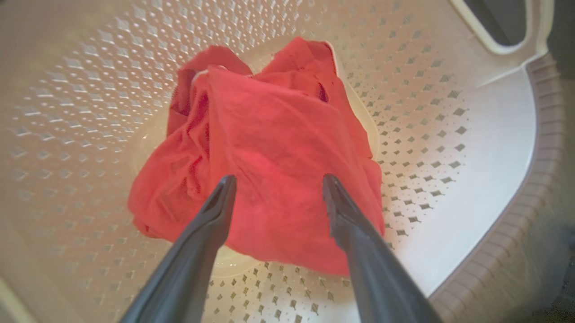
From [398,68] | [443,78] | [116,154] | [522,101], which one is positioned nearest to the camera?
[522,101]

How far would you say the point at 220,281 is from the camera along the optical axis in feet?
0.679

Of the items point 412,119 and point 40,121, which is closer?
point 40,121

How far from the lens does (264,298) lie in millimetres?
177

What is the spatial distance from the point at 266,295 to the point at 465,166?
17.5cm

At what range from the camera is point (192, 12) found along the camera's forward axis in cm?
14.6

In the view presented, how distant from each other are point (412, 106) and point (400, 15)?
0.219 feet

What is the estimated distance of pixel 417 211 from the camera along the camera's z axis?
149 millimetres

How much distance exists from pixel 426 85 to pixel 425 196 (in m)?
0.078

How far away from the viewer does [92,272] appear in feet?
0.486

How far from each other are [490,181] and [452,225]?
34 mm

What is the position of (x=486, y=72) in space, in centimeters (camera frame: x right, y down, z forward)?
(11.3, -4.7, 11.8)

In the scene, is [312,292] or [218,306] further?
[218,306]

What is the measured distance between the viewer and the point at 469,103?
133mm

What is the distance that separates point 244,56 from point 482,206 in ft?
0.685

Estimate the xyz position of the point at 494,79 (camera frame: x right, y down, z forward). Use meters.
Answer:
(0.116, -0.042, 0.117)

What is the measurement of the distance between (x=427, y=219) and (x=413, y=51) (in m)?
0.113

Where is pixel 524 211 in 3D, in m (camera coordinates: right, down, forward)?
(0.118, 0.028, 0.103)

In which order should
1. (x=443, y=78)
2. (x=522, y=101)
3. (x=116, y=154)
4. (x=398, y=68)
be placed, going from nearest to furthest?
1. (x=522, y=101)
2. (x=443, y=78)
3. (x=398, y=68)
4. (x=116, y=154)

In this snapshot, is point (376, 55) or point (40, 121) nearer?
point (40, 121)

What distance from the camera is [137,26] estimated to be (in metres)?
0.131

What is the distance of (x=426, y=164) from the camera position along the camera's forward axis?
0.166m

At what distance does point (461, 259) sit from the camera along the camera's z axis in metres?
0.109
